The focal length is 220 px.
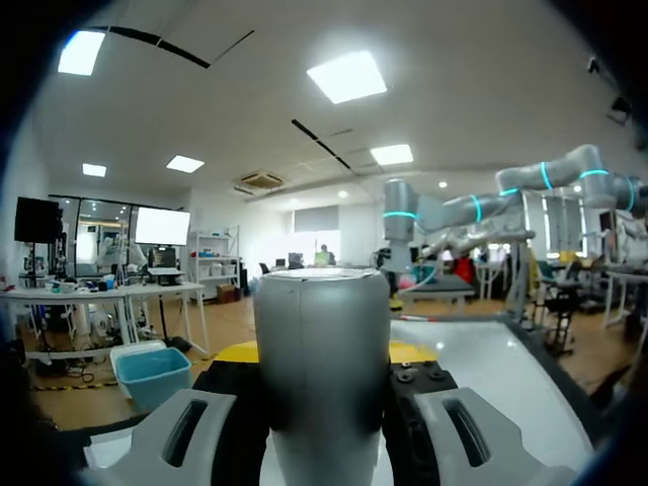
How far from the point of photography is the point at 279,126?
234.1 centimetres

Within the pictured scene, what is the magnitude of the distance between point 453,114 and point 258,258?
5.199m

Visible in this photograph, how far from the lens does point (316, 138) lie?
270.0 cm

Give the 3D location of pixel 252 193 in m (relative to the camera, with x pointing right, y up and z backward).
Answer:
(-1.837, 1.362, -4.821)

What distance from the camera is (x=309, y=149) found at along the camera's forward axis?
3033 mm

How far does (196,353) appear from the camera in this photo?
1.717 m

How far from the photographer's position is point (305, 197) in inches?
200.12

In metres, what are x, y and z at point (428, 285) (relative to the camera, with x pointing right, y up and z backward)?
(0.864, -0.300, -1.704)

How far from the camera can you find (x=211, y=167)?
3.241 meters

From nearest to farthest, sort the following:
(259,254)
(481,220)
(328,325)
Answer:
1. (328,325)
2. (481,220)
3. (259,254)

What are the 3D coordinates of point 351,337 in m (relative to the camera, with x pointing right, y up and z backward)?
(0.007, -0.028, -0.064)

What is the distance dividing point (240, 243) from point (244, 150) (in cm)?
272.6

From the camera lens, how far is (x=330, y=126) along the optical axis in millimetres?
2421

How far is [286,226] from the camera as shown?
5.900 meters

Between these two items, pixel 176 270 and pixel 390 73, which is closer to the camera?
pixel 390 73

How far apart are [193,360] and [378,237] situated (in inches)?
167.52

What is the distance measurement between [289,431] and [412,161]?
397.4 centimetres

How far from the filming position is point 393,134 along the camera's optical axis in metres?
2.553

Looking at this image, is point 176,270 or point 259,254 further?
point 259,254

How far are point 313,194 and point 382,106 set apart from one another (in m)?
3.079

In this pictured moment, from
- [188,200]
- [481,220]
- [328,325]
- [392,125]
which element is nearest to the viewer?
[328,325]

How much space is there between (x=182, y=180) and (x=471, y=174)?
5767 mm

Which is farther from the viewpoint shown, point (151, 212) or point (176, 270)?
point (176, 270)
